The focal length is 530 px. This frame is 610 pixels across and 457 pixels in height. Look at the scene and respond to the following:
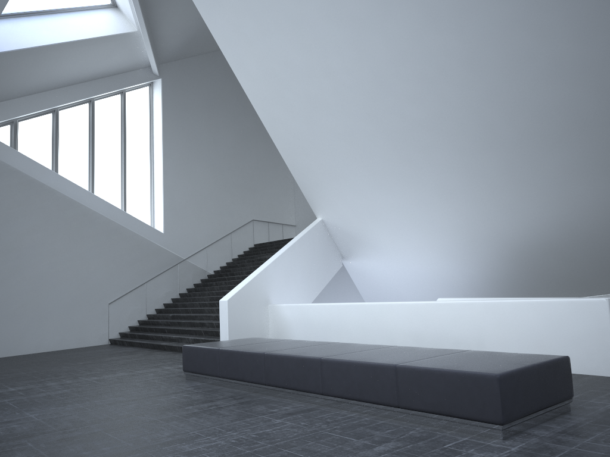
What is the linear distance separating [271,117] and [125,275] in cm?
768

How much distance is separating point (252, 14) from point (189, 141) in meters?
10.3

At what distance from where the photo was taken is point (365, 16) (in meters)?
9.32

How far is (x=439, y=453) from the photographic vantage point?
171 inches

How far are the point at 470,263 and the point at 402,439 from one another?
9701mm

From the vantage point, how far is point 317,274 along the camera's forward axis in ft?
54.0

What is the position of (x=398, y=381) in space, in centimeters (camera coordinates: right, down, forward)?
(97, 158, 545)

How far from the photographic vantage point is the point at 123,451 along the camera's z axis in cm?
479

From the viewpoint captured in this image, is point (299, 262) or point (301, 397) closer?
point (301, 397)

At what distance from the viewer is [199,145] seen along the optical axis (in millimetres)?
21188

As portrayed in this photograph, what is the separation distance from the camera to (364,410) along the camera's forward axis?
5828 millimetres

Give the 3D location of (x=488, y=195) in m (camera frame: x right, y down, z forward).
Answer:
(3.88, -0.70, 11.17)

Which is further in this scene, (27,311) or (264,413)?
(27,311)

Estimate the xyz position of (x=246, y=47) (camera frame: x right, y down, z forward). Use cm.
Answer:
(-135, -419, 1219)

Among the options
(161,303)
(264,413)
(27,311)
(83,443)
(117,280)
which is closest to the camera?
(83,443)

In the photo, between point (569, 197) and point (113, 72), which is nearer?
point (569, 197)

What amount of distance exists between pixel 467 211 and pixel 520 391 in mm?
7650

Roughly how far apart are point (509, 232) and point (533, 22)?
5350 mm

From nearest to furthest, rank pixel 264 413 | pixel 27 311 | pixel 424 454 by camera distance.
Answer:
pixel 424 454, pixel 264 413, pixel 27 311

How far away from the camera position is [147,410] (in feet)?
21.3

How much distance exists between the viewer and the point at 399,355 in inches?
246

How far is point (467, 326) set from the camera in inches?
359

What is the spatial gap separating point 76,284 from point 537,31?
14046 millimetres
